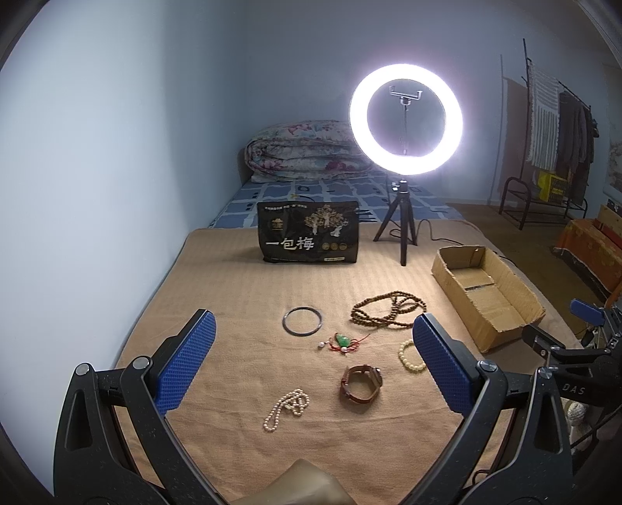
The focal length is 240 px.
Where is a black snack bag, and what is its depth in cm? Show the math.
Position in the image: (294, 230)
Edge pixels: (258, 232), (358, 232)
Size in the image = 358 - 258 = 100 px
Physical size ~ 23.2 cm
Depth = focal length * physical size / size in the image = 240 * 23.2 / 100 = 55.7 cm
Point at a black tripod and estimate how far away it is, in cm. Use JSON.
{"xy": [407, 222], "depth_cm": 55.2}
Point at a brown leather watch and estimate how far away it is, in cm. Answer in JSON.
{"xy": [374, 372], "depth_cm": 29.6}
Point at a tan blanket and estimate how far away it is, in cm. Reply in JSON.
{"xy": [247, 312], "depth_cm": 43.0}
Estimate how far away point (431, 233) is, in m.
0.690
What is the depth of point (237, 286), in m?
0.501
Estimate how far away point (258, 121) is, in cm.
151.0
